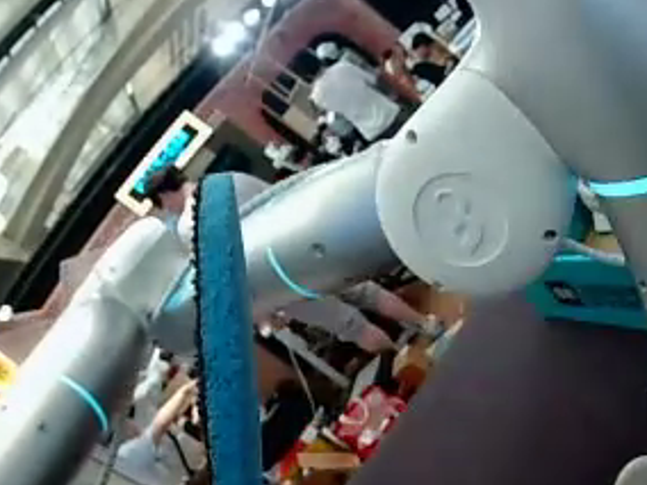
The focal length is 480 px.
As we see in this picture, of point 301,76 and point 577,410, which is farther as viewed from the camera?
point 301,76

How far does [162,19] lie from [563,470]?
7.050 m

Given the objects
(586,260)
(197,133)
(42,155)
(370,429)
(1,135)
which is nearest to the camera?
(586,260)

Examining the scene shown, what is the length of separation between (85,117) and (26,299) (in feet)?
10.295

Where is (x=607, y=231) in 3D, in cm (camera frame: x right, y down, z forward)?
(48.2, -4.1, 71.5)

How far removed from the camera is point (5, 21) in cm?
481.7

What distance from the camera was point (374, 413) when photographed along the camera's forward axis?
6.505 feet

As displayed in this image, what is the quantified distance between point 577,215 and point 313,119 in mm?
6599

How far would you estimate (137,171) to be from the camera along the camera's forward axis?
23.833 ft

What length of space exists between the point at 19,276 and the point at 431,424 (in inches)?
304.00

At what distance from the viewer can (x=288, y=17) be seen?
6609 millimetres

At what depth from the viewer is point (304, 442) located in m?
1.979

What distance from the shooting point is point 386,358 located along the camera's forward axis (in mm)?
2236

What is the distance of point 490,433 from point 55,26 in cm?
705.5

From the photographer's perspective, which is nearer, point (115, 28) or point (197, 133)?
point (115, 28)

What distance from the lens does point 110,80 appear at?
20.403ft

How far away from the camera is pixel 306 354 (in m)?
2.627

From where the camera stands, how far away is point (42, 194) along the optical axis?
6.338 meters

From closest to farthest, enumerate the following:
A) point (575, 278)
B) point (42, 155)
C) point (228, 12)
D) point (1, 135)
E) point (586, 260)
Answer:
point (586, 260) → point (575, 278) → point (1, 135) → point (42, 155) → point (228, 12)

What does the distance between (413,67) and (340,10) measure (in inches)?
105.00

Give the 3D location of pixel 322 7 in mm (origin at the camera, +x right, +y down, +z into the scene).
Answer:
(97, -3442, 6426)

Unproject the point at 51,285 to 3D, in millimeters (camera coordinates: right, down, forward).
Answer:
(-4420, 575, 6928)

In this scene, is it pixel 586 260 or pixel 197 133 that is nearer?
pixel 586 260
